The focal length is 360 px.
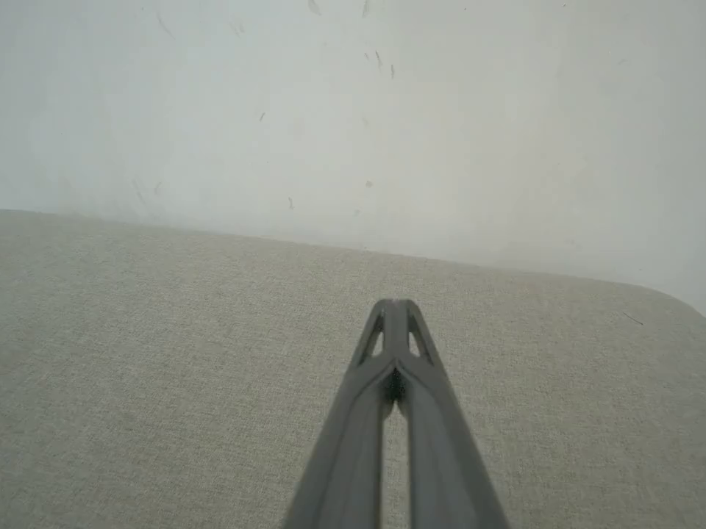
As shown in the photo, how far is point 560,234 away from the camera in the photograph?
1.662ft

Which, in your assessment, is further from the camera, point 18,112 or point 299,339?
point 18,112

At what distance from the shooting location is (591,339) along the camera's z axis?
32.0 centimetres

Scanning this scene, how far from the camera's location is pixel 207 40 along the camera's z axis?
482mm

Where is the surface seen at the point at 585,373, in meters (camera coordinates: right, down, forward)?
(0.194, 0.092, 0.284)

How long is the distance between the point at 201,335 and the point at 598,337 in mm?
357

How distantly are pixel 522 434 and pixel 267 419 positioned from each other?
172 millimetres

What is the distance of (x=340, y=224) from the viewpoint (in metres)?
0.589

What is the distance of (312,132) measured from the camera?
0.516 meters

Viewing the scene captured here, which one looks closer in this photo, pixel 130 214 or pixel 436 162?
pixel 436 162

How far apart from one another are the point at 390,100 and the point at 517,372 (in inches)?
14.28

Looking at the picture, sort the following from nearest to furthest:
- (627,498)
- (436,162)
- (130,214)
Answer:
(627,498) < (436,162) < (130,214)

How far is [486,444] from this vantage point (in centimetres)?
23.0

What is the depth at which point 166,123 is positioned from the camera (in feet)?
1.849

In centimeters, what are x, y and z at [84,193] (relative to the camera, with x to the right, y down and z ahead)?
(-46.5, -12.4, 67.8)

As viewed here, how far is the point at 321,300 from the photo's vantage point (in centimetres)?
35.7

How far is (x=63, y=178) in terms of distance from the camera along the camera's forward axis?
670 millimetres

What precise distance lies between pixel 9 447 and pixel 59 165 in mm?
578

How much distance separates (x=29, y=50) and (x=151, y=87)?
0.629 feet

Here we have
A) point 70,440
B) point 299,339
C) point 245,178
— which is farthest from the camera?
point 245,178

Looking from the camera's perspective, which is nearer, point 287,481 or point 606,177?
point 287,481

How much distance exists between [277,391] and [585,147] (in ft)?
1.510

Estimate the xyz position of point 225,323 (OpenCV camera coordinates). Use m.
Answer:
(-0.108, 0.050, 0.324)
